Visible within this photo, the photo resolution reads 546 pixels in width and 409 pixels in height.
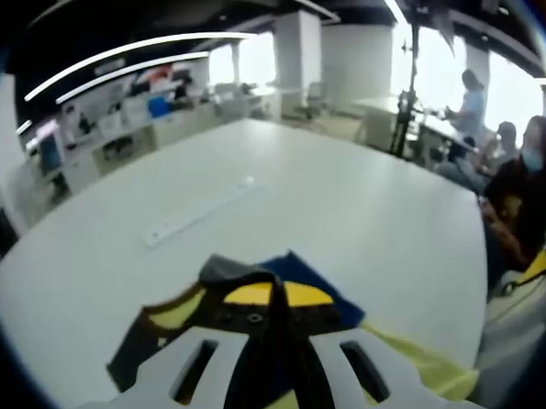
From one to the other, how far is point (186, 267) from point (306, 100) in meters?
3.835

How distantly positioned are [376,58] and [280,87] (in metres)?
2.387

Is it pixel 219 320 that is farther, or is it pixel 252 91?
pixel 252 91

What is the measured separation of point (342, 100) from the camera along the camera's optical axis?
399.2 centimetres

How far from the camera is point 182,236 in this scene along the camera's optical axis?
1.128ft

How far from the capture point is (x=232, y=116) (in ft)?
6.909

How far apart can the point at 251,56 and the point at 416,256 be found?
5514 mm

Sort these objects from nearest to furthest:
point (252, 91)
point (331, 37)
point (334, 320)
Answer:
point (334, 320), point (252, 91), point (331, 37)

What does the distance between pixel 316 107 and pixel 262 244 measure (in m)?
3.566

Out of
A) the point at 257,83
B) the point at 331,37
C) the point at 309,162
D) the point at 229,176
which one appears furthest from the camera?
the point at 257,83

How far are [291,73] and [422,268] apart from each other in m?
4.432

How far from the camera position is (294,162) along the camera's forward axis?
1.853ft

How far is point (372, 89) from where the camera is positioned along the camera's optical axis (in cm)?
340.8

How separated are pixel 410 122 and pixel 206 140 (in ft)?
2.858

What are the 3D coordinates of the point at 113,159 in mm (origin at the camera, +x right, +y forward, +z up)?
(-3436, 3070, 949)

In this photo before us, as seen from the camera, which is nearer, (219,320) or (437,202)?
(219,320)

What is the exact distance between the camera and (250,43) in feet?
12.502

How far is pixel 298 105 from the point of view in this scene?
352.3 cm

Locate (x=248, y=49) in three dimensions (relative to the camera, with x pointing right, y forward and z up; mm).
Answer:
(-683, 3960, 4083)

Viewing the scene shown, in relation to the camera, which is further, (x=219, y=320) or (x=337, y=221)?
(x=337, y=221)

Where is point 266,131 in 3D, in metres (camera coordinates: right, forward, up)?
(-0.029, 0.827, 0.323)

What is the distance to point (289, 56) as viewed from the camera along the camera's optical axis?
3.327m

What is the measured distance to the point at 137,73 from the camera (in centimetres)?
342.0
